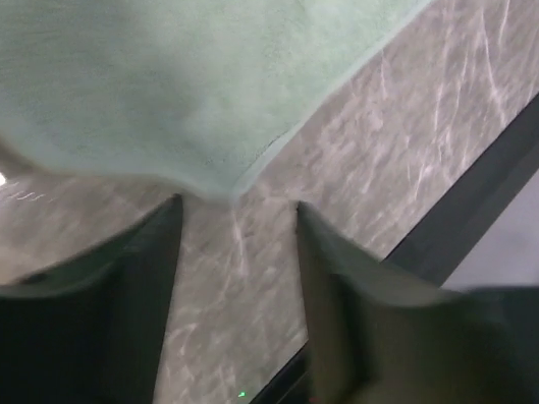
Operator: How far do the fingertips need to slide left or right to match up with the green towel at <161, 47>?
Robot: 3.8 centimeters left, approximately.
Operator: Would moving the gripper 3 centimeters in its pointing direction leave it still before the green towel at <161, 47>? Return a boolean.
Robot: True
